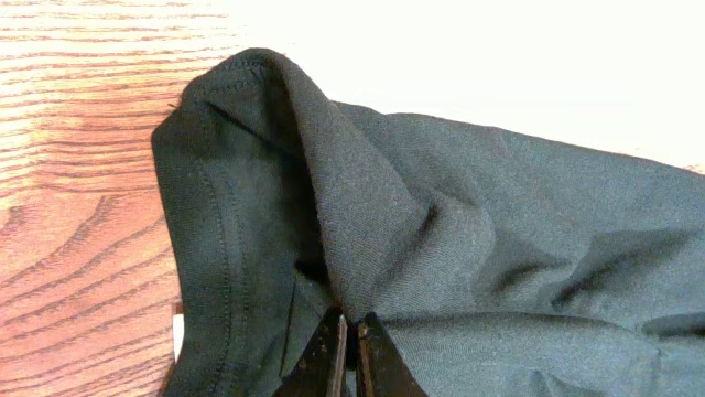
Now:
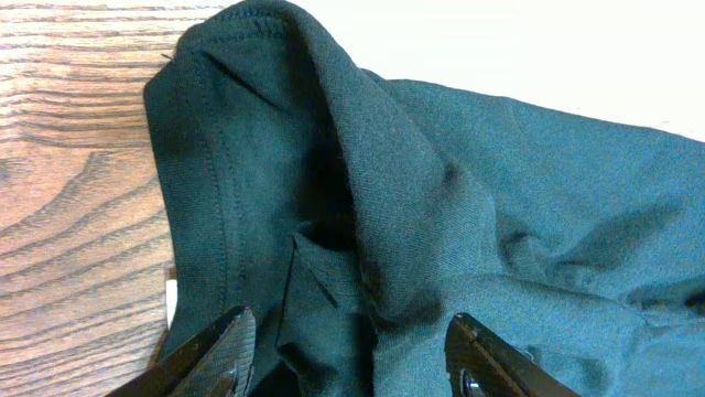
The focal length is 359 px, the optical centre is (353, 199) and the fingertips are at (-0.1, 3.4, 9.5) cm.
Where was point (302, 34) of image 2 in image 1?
[286, 84]
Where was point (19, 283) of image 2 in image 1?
[33, 323]
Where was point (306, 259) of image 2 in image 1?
[305, 292]
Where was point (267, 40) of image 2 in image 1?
[263, 86]
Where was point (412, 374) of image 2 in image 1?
out of view
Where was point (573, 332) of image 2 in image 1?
[575, 362]
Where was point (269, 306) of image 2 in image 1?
[272, 336]
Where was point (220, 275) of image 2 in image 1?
[225, 308]
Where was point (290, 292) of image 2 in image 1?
[292, 322]
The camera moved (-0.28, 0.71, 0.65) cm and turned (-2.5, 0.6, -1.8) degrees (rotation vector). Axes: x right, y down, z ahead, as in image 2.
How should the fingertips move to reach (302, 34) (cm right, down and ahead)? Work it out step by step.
Match in image 1: (286, 84)
Lens distortion: small
Corrected for the turn = (286, 84) rotated by (2.5, -0.6, 1.8) degrees = (285, 64)
Shift in y = 64 − 34 = 30 px
Pixels from centre = 64 − 199 = -135 px
Depth = (focal length × move down − pixels from centre × move ahead) ÷ shift = (359 × 0.71 − (-135) × 0.65) ÷ 30 = (254.89 − (-87.75)) ÷ 30 = 342.64 ÷ 30 = 11.4 cm
Right of the camera = (x − centre x) × depth ÷ focal length = (302 − 353) × 11.4 ÷ 359 = -1.6 cm
Down from the camera = (y − centre y) × depth ÷ focal length = (34 − 199) × 11.4 ÷ 359 = -5.2 cm
Offset = (right, down, depth) − fingertips = (-1.6, -5.2, 11.4) − (-0.1, 3.4, 9.5) = (-1.5, -8.6, 1.9) cm
Would the fingertips close on that exact spot? no
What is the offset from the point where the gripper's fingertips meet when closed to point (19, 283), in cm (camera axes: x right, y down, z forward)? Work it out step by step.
Match in image 1: (33, 323)
Lens distortion: small
Corrected for the turn = (33, 323) rotated by (2.5, -0.6, 1.8) degrees = (27, 297)
Shift in y = 297 − 283 = 14 px
Pixels from centre = 297 − 199 = 98 px
Depth = (focal length × move down − pixels from centre × move ahead) ÷ shift = (359 × 0.71 − 98 × 0.65) ÷ 14 = (254.89 − 63.7) ÷ 14 = 191.19 ÷ 14 = 13.7 cm
Right of the camera = (x − centre x) × depth ÷ focal length = (19 − 353) × 13.7 ÷ 359 = -12.7 cm
Down from the camera = (y − centre y) × depth ÷ focal length = (283 − 199) × 13.7 ÷ 359 = 3.2 cm
Offset = (right, down, depth) − fingertips = (-12.7, 3.2, 13.7) − (-0.1, 3.4, 9.5) = (-12.6, -0.2, 4.2) cm
Would the fingertips close on that exact spot? no
